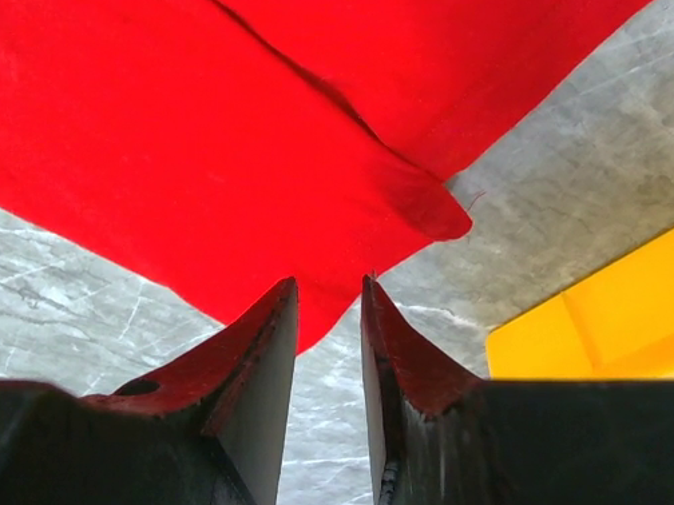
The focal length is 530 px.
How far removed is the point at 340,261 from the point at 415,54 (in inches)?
3.63

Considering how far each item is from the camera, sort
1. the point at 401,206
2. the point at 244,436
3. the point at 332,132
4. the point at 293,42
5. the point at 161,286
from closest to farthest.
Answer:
the point at 244,436
the point at 293,42
the point at 332,132
the point at 401,206
the point at 161,286

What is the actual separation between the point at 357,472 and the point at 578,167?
0.844 feet

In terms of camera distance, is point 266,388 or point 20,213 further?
point 20,213

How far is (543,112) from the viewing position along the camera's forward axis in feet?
0.577

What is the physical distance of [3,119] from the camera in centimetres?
17.3

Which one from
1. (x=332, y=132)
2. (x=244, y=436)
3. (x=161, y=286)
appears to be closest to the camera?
(x=244, y=436)

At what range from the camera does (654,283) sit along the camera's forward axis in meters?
0.198

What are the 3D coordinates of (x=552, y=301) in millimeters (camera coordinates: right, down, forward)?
(96, 22, 234)

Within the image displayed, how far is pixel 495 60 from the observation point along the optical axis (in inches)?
6.25

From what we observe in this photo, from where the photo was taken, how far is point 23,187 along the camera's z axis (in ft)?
0.625

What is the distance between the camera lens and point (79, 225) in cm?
20.3

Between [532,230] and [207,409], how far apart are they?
0.579ft

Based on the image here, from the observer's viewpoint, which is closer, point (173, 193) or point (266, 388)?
point (266, 388)

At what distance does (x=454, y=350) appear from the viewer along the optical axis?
0.267m

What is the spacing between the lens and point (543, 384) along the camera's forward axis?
34 millimetres

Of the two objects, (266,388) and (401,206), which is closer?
(266,388)

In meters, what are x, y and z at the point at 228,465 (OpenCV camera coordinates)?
(-0.015, 0.029, 0.073)

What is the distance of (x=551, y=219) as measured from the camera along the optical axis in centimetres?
20.9

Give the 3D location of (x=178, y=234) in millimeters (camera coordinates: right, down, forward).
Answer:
(-62, -7, 208)

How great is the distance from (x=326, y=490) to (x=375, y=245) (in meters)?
0.239

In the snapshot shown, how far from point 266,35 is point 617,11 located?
10.3 cm

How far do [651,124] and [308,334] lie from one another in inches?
6.40
